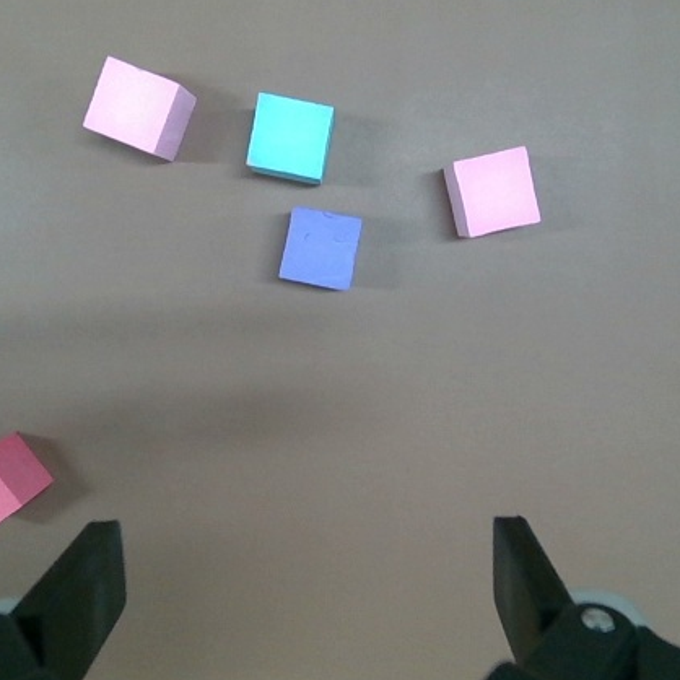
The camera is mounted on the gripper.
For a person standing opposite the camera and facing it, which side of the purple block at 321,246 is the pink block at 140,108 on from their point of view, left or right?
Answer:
right
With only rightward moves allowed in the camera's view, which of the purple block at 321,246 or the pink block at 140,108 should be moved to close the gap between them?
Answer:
the pink block
